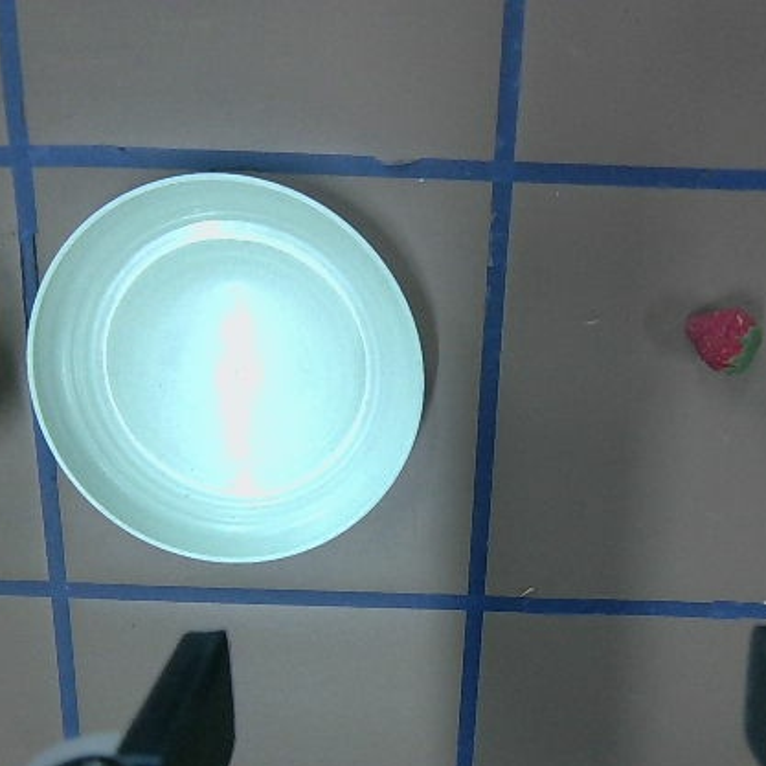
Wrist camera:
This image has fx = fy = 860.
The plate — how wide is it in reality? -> Roughly 20 centimetres.
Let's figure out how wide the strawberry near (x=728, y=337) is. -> Roughly 3 centimetres.
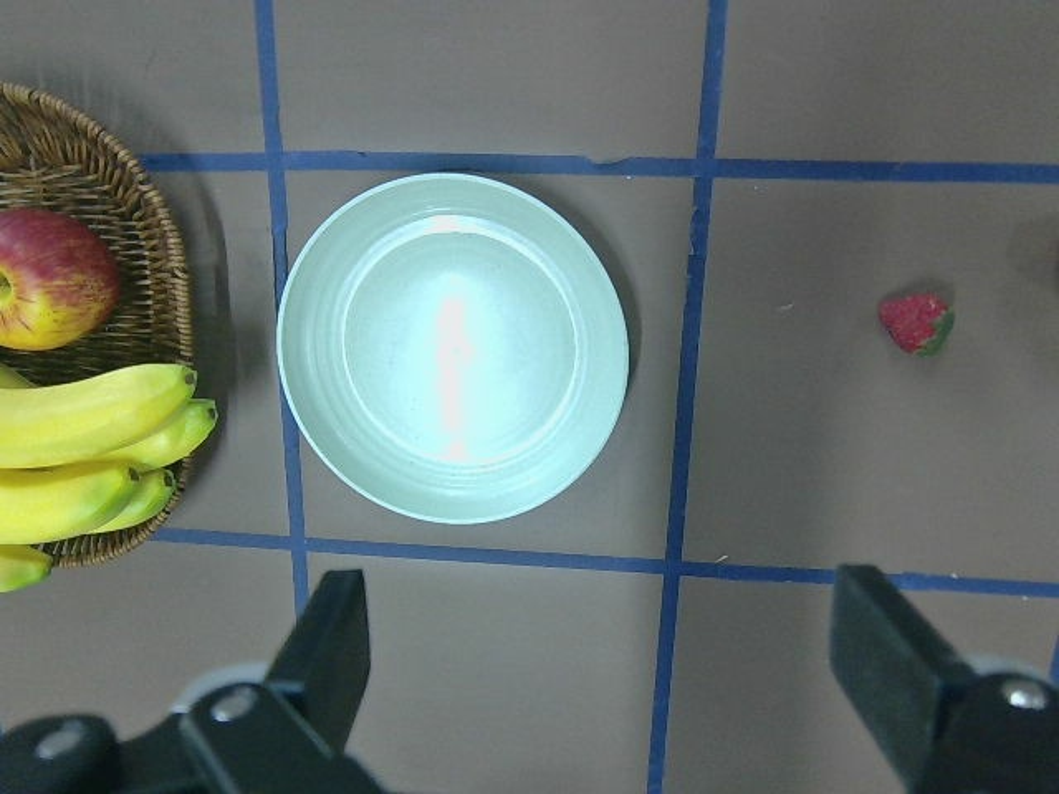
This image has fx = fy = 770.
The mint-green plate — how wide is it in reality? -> Roughly 20 centimetres.
